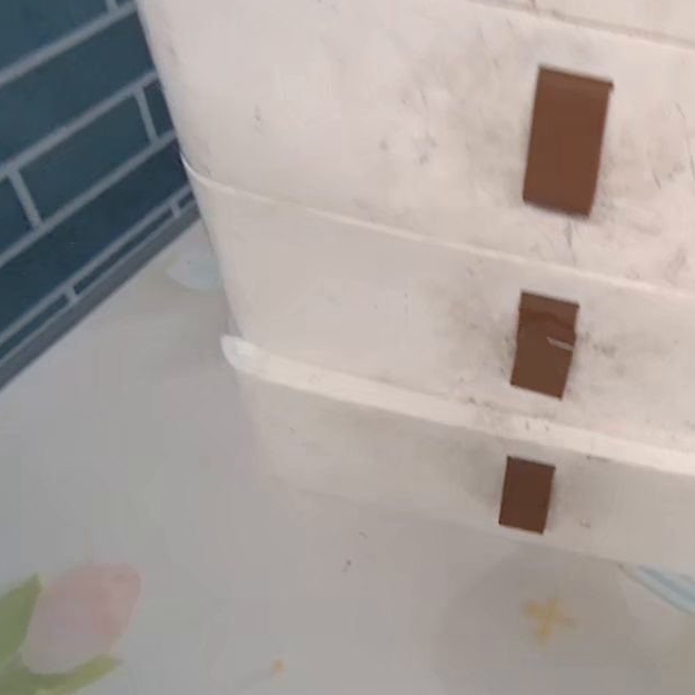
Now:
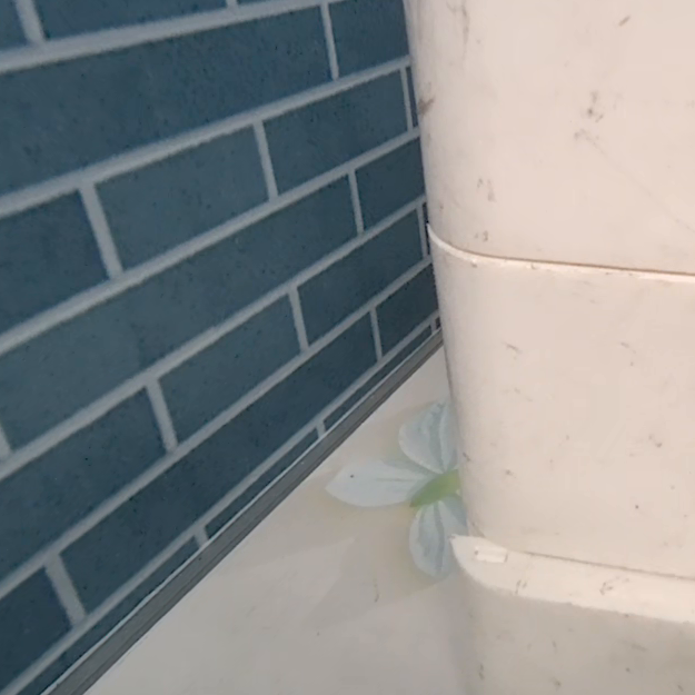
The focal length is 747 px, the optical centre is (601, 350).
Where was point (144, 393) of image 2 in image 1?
[6, 181]
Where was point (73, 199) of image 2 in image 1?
out of view
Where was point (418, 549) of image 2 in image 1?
hidden
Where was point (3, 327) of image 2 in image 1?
out of view
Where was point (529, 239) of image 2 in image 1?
[232, 181]
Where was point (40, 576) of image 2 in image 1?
out of view
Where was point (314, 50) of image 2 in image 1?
out of view
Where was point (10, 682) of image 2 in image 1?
out of view
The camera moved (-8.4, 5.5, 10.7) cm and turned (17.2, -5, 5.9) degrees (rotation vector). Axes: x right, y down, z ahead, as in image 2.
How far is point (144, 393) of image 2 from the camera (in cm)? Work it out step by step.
In image 1: (6, 181)
Lens distortion: small, but non-square pixels can throw off triangulation
Depth by eye ~ 32.9 cm
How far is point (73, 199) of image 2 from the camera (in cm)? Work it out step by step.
In image 1: out of view, so can't triangulate
Depth by eye ~ 28.5 cm
